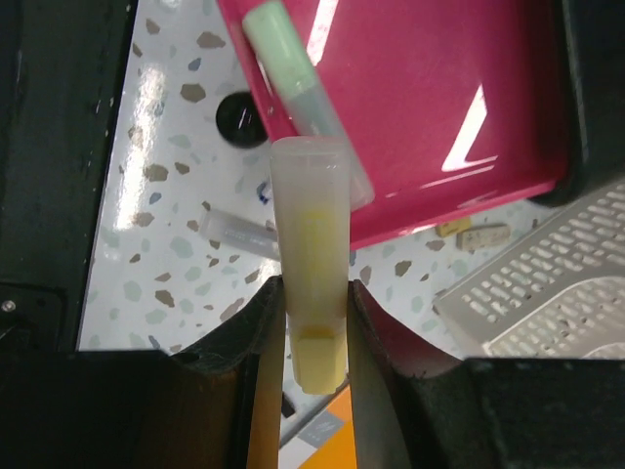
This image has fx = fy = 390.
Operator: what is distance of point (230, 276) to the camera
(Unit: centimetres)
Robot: I'd estimate 34.8 centimetres.
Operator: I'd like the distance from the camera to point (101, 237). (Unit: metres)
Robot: Approximately 0.315 metres.
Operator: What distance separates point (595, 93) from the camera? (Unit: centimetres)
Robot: Its depth is about 16.7 centimetres.
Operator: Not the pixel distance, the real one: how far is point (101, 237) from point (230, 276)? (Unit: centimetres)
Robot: Just about 11.1 centimetres.
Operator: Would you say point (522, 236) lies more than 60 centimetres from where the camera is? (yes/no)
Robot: no
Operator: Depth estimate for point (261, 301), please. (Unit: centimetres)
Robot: That's 11.5 centimetres.
